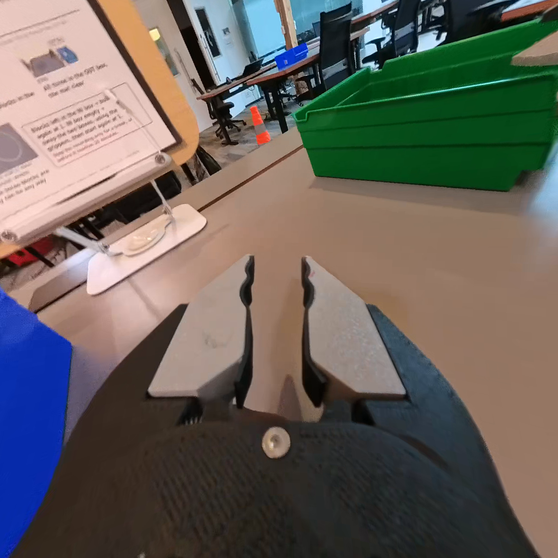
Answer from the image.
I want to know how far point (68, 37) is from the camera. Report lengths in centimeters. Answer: roughly 25.7 centimeters
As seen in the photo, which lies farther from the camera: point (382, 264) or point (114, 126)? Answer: point (114, 126)
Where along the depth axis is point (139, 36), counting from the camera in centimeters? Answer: roughly 28.2 centimeters
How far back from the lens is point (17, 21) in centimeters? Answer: roughly 23.8 centimeters
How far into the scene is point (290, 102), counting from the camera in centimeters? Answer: roughly 469.0 centimeters
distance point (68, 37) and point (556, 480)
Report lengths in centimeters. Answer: roughly 53.0 centimeters
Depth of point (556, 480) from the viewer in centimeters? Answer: roughly 11.0 centimeters
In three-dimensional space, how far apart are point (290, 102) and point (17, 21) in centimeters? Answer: roughly 555.3 centimeters
